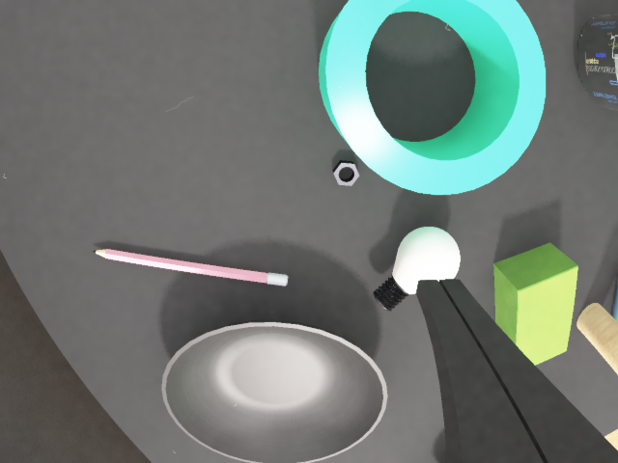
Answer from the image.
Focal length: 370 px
Q: What distance lies between the bowl at (274, 392) and the tips of the gripper (mm)? Answer in a sentence.
A: The gap is 209mm.
Q: What is the separation between the fingertips and the nut at (351, 178) (mm)? Tell me briefly.
A: 108mm from the fingertips.
Q: is the block at (536, 300) more right than the gripper fingers
True or false?
A: True.
Q: lateral offset of the pencil at (195, 267) from the gripper fingers (mm)? Tell me briefly.
A: Around 109mm left.
Q: What's the approach distance from the fingertips to the bulb at (419, 262) (mm)? Tell me briefly.
A: Something like 77mm.
Q: Seen from my wrist camera, is point (436, 142) above or below my line, and how far (mm)? Answer in a sentence.
A: Moving 27mm up aligns it.
Q: In the tool frame, what's the up/down move from the current aim to the block at (536, 300) (mm)? Answer in a sentence.
A: Move 64mm down.
